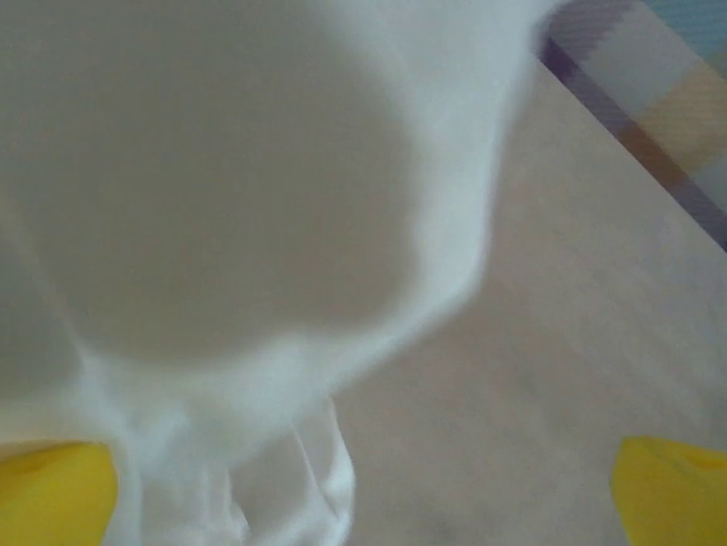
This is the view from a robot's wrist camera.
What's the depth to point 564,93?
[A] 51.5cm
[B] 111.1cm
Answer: A
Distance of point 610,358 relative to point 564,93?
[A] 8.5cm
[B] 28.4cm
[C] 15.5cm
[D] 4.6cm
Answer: B
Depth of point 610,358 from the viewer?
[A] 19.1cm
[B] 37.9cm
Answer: B
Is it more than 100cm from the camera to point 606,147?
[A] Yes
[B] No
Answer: B
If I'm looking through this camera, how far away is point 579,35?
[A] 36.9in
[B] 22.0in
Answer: B
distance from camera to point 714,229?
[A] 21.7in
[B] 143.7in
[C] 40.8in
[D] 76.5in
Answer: A
